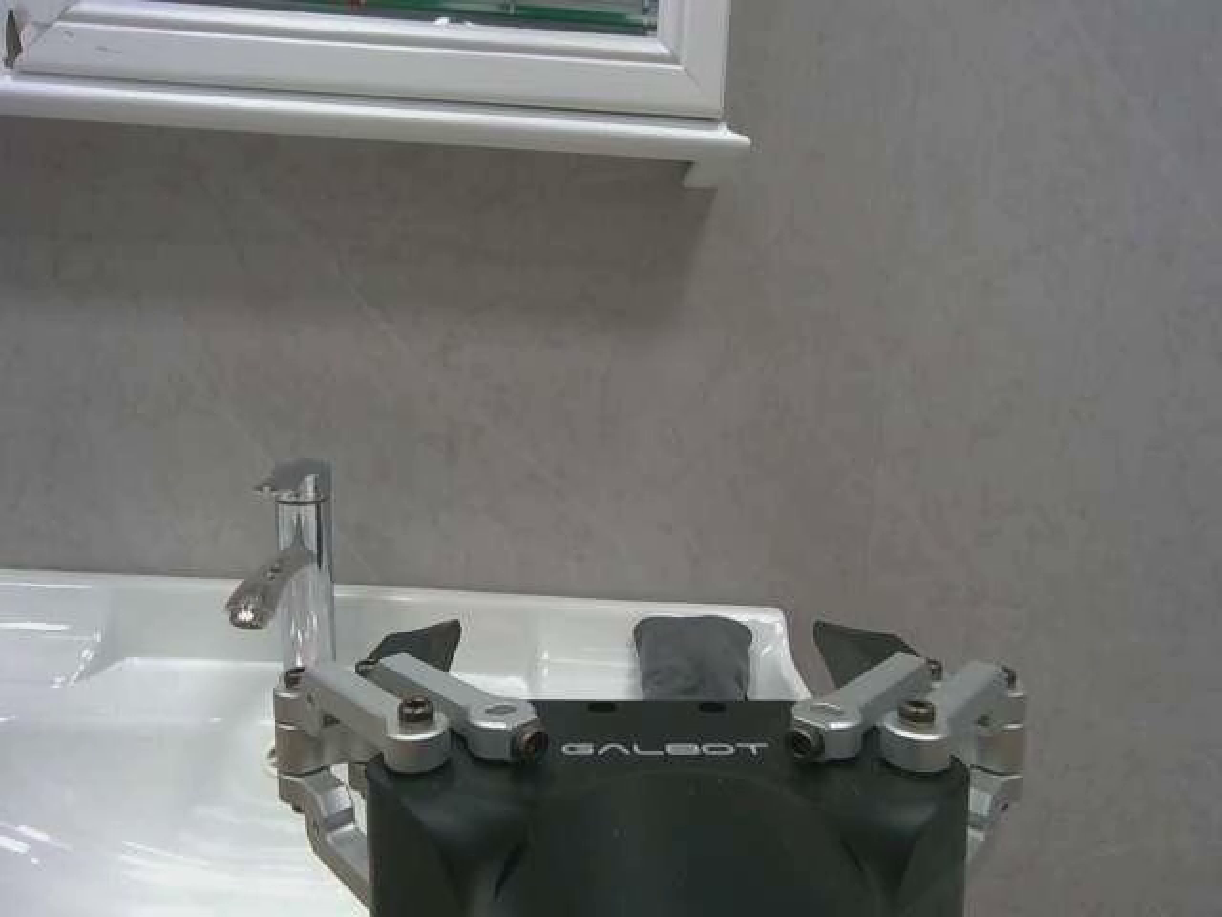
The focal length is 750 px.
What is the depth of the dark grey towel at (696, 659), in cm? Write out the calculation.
Real span ≈ 8.7 cm
Edge pixels: (638, 659), (749, 659)
Span in the image = 749 - 638 = 111 px
Depth = focal length * real span / span in the image = 750 * 8.7 / 111 = 58.8 cm
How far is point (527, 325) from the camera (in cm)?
62.9
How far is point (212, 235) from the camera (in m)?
0.610
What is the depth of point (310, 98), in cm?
49.7
